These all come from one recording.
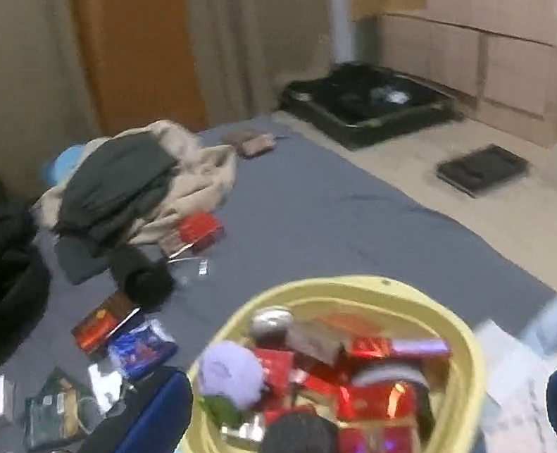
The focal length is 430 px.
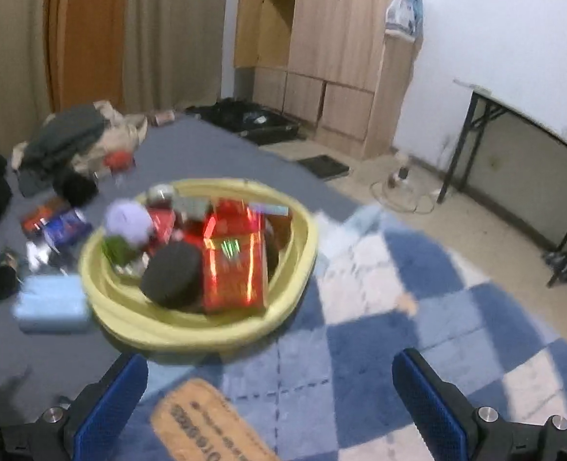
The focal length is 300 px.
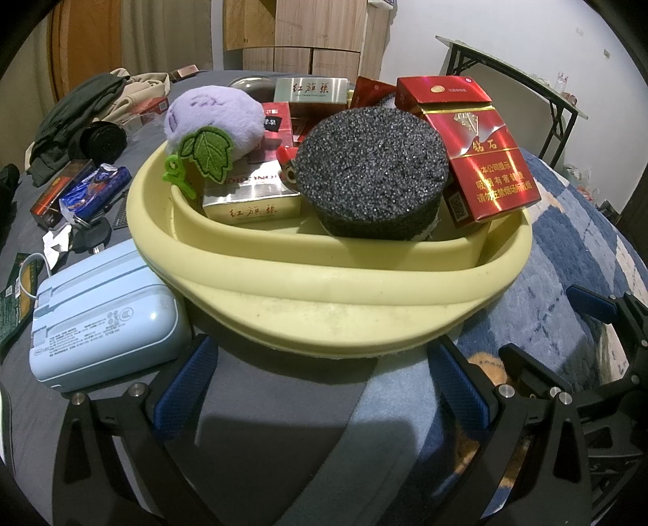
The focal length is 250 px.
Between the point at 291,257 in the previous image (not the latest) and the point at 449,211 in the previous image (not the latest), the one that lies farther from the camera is the point at 449,211 in the previous image (not the latest).
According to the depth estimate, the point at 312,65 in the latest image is 1.6 m from the camera.
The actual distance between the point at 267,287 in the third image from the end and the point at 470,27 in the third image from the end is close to 2.1 m.
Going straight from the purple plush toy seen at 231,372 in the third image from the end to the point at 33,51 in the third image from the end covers 2.0 m.
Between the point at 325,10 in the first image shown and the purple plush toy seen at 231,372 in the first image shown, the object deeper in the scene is the point at 325,10 in the first image shown.
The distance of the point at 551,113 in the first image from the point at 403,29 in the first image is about 1.0 m.
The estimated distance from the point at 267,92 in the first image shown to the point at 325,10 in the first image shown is 0.6 m.
